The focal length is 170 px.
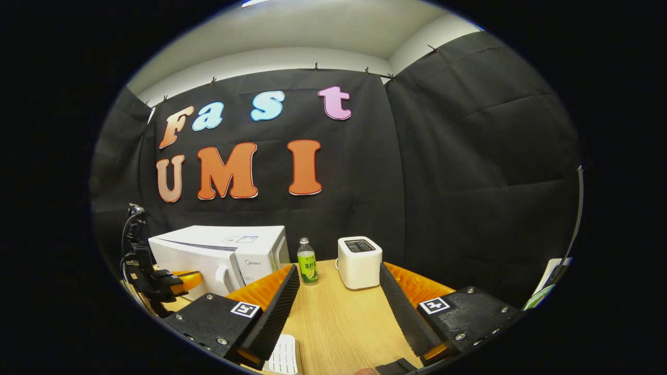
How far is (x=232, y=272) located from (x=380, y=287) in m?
0.440

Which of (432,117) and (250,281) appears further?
(432,117)

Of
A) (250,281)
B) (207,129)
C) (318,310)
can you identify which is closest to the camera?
(250,281)

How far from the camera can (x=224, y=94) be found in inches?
29.35

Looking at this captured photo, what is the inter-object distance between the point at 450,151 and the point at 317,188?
27.42 inches

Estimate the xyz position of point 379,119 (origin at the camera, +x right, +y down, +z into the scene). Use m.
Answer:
(0.276, -0.469, 0.920)

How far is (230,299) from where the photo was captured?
0.212 feet

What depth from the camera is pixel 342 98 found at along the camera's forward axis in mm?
890

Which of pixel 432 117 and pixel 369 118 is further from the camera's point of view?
pixel 369 118

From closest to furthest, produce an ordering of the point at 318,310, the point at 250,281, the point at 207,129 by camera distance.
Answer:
the point at 250,281 < the point at 318,310 < the point at 207,129

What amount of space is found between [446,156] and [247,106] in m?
1.106

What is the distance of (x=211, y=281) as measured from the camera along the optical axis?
25.3 centimetres

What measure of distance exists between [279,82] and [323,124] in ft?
1.482

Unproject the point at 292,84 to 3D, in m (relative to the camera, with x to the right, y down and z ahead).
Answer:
(-0.252, -0.717, 0.828)

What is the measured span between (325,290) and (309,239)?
357 millimetres

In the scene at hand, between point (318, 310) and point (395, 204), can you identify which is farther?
point (395, 204)

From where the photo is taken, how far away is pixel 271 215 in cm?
76.4

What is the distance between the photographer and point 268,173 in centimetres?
77.0

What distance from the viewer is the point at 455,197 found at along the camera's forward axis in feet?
2.089

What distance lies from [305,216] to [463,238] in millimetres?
771

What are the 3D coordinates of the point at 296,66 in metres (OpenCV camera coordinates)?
(-0.265, -0.972, 0.868)

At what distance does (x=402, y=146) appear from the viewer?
945 millimetres

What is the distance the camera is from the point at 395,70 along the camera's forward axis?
3.368 feet
